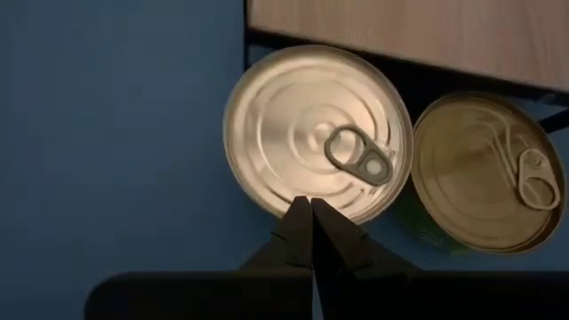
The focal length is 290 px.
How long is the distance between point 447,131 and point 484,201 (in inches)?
1.61

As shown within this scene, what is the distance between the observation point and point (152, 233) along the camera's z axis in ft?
0.511

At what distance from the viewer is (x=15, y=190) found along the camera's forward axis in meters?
0.150

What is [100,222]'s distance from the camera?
153 millimetres

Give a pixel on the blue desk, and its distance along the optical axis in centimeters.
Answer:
[108,133], 16.5 centimeters

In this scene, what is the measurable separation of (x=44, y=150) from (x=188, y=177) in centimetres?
7.9

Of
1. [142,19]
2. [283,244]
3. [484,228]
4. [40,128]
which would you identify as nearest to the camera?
[283,244]

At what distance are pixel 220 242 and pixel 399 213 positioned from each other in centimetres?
10.2

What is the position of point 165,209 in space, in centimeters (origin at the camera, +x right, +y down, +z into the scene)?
(-6.7, 2.6, 16.0)

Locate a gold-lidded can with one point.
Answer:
[485,173]

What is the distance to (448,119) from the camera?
0.521 feet

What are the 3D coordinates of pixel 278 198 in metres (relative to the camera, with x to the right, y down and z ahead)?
(-0.003, 0.014, 0.110)

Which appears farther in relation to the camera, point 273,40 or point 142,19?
point 142,19

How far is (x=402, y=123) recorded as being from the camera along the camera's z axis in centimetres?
12.3

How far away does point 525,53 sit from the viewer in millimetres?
168

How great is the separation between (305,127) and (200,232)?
0.088 metres

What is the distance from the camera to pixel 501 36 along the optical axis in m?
0.169

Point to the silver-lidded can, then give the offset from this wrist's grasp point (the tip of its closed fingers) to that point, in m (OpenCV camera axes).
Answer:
(317, 131), offset (0.003, -0.032, 0.008)

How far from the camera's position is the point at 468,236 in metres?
0.137

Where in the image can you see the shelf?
(409, 36)

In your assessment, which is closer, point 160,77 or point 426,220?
point 426,220
